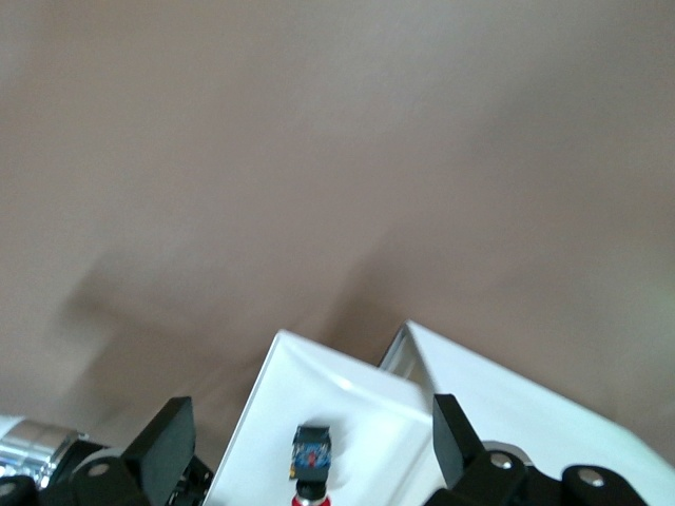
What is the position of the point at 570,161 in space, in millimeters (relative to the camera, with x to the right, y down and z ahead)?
(284, -115, 501)

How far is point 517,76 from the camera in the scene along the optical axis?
1.580 ft

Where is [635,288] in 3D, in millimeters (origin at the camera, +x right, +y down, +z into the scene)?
(389, 44, 532)

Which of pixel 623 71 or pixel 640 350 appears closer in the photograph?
pixel 623 71

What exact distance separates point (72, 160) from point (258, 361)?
1.136ft

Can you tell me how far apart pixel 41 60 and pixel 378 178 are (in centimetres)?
42.4

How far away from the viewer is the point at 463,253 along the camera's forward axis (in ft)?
1.716

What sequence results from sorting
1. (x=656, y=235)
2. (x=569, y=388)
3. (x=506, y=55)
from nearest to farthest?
(x=506, y=55) < (x=656, y=235) < (x=569, y=388)

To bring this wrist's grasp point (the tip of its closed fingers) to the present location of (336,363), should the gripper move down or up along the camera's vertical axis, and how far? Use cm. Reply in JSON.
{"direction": "down", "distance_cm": 3.9}

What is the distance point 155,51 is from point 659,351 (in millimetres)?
754

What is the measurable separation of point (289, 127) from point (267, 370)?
285 millimetres

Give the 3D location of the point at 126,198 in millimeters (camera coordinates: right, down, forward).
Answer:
(-269, -70, 510)

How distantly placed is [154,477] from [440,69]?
492 mm

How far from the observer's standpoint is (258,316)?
1.768 feet

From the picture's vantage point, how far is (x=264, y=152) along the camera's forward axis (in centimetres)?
50.0

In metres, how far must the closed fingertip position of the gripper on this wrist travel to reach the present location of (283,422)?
0.264

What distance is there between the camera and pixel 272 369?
38.9cm

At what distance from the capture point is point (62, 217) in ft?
1.689

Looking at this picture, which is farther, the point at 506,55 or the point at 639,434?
the point at 639,434

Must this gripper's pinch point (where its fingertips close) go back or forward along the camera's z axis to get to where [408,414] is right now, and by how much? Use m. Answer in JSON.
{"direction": "forward", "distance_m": 0.181}

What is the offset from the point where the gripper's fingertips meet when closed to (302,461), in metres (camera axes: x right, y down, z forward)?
(-0.024, 0.132, 0.212)

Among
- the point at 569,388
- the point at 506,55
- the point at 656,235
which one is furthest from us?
the point at 569,388

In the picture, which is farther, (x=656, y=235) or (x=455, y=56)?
(x=656, y=235)

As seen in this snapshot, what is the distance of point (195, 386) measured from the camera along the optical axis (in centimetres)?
55.9

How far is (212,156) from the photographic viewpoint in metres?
0.500

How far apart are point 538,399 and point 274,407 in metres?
0.324

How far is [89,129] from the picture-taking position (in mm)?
494
